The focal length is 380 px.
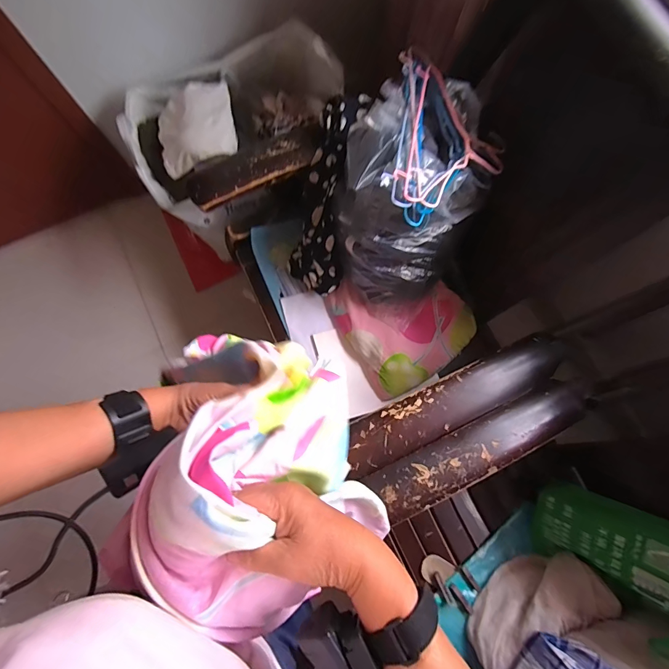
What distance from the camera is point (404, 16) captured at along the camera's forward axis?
1007mm

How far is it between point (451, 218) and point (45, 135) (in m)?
1.43

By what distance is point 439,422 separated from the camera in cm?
67.7

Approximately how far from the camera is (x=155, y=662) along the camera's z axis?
234 millimetres

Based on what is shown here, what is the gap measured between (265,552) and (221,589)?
0.06 m

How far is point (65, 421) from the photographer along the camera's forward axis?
33.3 centimetres

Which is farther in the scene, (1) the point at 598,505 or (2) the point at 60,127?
(2) the point at 60,127

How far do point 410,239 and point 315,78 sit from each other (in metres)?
0.49

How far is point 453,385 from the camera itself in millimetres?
701

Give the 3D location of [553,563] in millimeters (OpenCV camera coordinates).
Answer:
(466, 489, 810)

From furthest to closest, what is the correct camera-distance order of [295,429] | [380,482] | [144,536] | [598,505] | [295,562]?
[598,505]
[380,482]
[295,429]
[144,536]
[295,562]

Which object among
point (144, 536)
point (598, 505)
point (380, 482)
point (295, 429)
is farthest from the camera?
point (598, 505)

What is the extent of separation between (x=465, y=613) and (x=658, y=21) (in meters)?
1.05

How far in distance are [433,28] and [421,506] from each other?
1052 mm

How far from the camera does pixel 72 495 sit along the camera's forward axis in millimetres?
551

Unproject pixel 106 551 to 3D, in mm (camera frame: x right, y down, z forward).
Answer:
(-212, 203, 352)

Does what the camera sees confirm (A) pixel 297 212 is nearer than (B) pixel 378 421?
No

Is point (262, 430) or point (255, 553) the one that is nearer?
point (255, 553)

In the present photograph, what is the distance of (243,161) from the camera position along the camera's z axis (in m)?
0.79

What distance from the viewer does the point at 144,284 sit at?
1277mm

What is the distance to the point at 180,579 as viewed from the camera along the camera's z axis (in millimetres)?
293

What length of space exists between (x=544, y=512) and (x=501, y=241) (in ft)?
1.99

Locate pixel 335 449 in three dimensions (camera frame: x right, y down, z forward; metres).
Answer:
(0.001, 0.135, 0.445)
